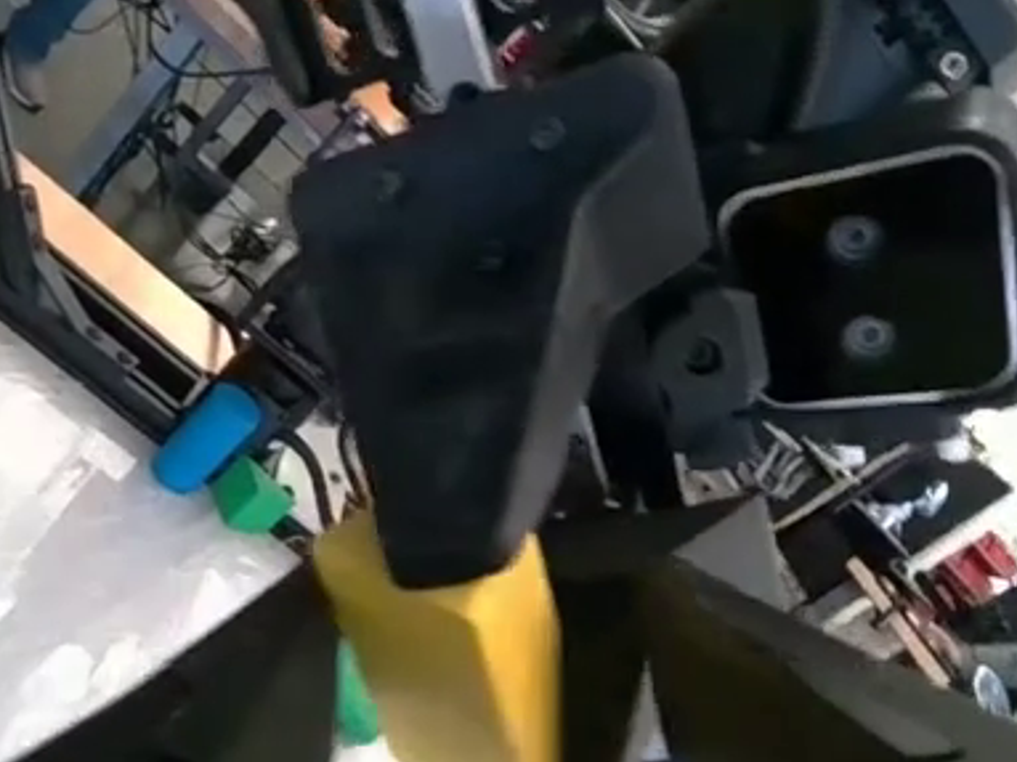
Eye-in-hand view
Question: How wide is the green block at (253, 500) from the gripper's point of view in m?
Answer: 0.04 m or so.

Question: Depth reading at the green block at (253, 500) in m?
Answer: It's 0.48 m away.

